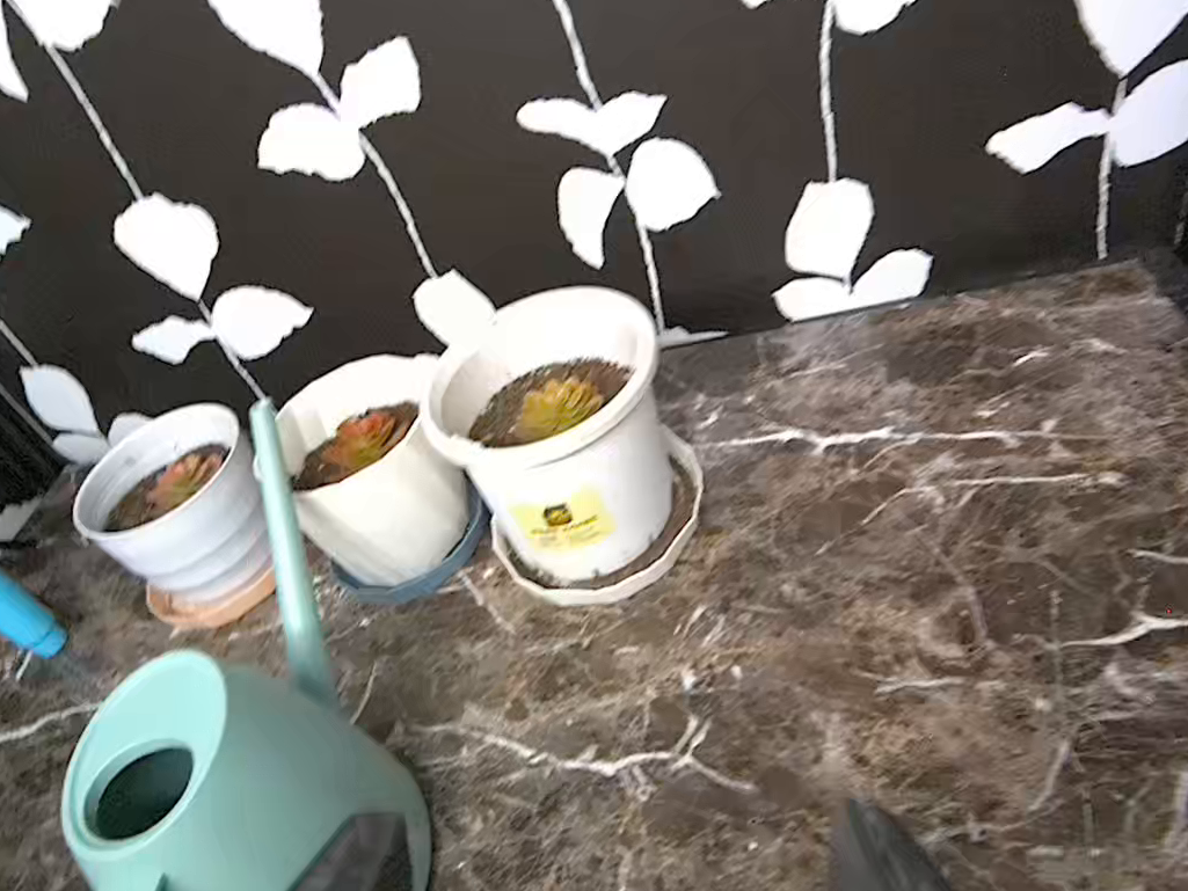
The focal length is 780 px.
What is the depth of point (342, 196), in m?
0.70
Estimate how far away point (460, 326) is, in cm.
78.1
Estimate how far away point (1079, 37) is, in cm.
59.2
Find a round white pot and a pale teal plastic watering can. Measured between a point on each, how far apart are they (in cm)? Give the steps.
Round white pot: pixel (575, 490), depth ≈ 50.4 cm
Pale teal plastic watering can: pixel (219, 769), depth ≈ 34.0 cm
Offset across the image ≈ 17.6 cm
Depth offset = 50.4 - 34.0 = 16.4 cm
Distance = √(offset across the image² + depth offset²) = √(17.6² + 16.4²) = 24.1 cm
